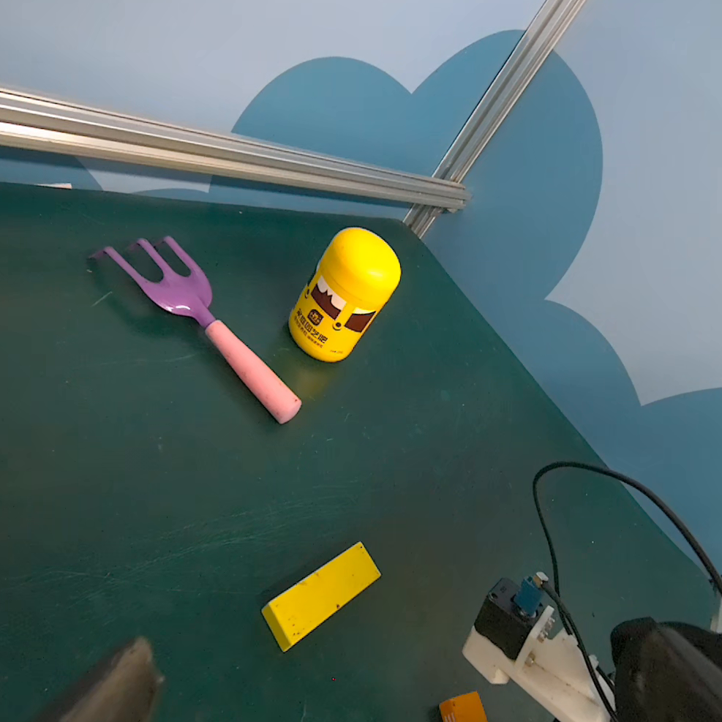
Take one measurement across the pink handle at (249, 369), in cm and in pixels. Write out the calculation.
True size ≈ 9.9 cm
Opposite edges: (207, 326), (293, 415)
Size in the image = √((293 - 207)² + (415 - 326)²) = 124 px
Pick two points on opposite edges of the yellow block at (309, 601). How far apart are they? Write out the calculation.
True size ≈ 8.2 cm
Opposite edges: (272, 631), (369, 556)
Size in the image = √((369 - 272)² + (631 - 556)²) = 123 px
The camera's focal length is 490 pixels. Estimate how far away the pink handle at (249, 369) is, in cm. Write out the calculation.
Depth = focal length · true size / size in the image = 490 · 9.9 / 124 = 39.1 cm
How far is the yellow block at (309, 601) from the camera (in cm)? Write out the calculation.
Depth = focal length · true size / size in the image = 490 · 8.2 / 123 = 32.7 cm
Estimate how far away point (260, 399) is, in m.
0.409
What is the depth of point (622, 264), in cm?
66.9
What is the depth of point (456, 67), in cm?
63.2
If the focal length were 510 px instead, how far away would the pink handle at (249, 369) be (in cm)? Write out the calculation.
Depth = focal length · true size / size in the image = 510 · 9.9 / 124 = 40.7 cm
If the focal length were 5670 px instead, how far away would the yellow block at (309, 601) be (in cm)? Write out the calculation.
Depth = focal length · true size / size in the image = 5670 · 8.2 / 123 = 378.0 cm
